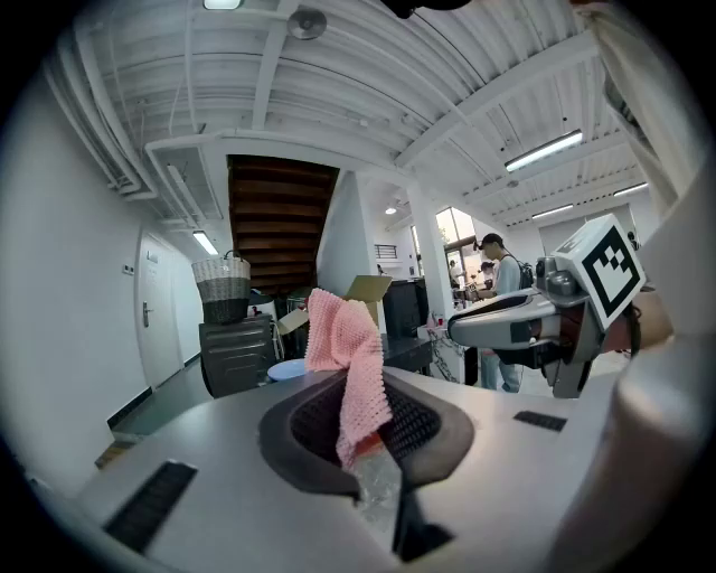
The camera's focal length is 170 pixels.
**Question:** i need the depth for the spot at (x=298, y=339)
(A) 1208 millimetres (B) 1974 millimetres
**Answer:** (B) 1974 millimetres

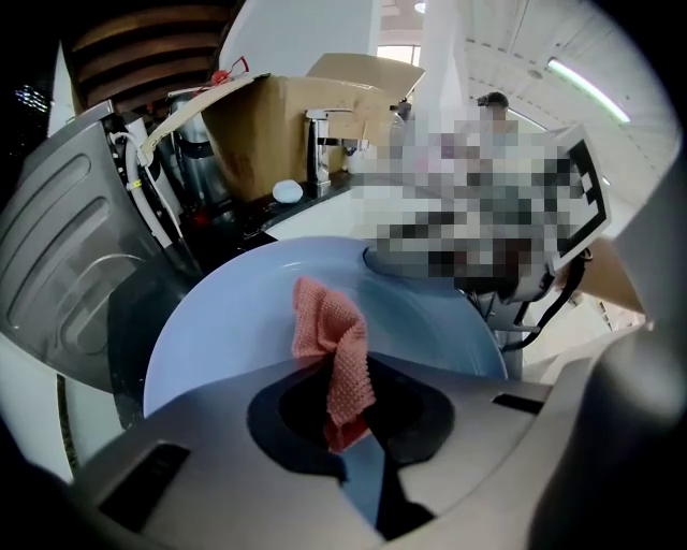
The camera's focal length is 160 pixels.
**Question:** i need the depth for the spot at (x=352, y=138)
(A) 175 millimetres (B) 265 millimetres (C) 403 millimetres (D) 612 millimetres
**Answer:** (C) 403 millimetres

